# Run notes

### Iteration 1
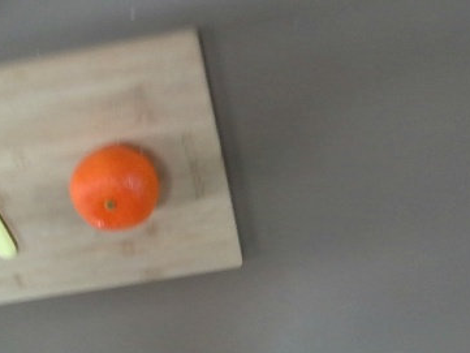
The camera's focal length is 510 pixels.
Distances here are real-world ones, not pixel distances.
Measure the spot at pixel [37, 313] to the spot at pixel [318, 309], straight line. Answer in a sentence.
They're about 31.3cm apart.
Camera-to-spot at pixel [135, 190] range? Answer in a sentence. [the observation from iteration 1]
The depth is 41.7cm.

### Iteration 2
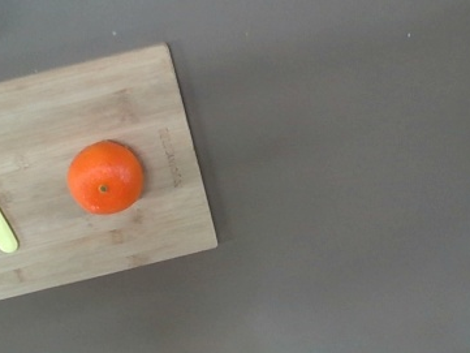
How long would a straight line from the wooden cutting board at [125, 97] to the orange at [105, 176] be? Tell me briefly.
About 8.7cm, straight-line.
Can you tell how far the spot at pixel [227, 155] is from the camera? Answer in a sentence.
The spot at pixel [227, 155] sits about 56.7cm away.
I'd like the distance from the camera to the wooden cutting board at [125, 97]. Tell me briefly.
Close to 51.7cm.

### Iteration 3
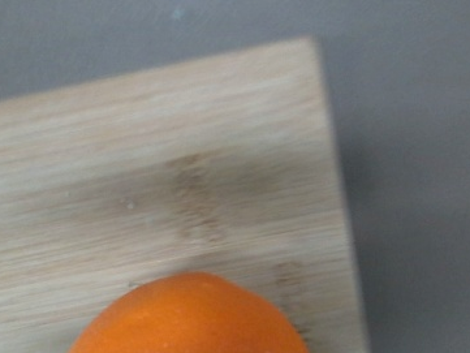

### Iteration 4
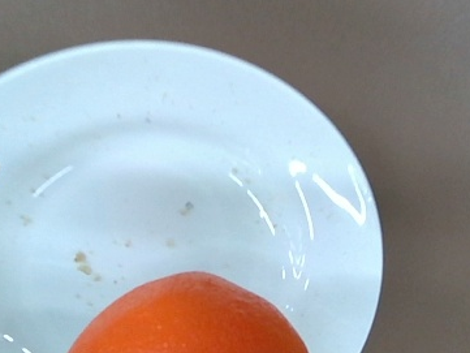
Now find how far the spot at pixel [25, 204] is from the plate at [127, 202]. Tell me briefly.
Somewhere around 4.6cm.
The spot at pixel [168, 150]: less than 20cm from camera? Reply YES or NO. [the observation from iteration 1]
NO

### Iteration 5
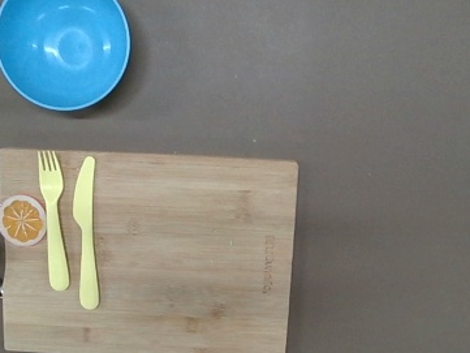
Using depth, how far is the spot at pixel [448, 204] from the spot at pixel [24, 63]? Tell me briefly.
Approximately 48.5cm.
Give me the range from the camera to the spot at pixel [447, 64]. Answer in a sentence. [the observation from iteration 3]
It's 20.3cm away.
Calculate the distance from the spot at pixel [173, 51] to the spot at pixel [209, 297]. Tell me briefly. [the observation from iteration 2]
Looks like 30.3cm.
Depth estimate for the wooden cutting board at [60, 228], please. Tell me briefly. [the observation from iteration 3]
19.9cm.
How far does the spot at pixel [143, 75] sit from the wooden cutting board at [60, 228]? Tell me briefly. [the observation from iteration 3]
6.9cm or so.
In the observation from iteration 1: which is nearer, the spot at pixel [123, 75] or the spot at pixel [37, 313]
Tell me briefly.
The spot at pixel [123, 75], it seems.
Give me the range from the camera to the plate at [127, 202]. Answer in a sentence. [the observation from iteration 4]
The camera is 24.1cm from the plate at [127, 202].
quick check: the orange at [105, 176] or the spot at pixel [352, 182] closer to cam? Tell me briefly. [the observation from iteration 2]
The orange at [105, 176], it seems.
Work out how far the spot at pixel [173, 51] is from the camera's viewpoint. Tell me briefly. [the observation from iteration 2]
Looks like 51.9cm.
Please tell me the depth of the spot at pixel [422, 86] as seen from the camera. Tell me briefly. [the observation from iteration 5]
55.9cm.
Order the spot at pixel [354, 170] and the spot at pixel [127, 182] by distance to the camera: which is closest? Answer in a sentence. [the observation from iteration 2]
The spot at pixel [127, 182] is in front.
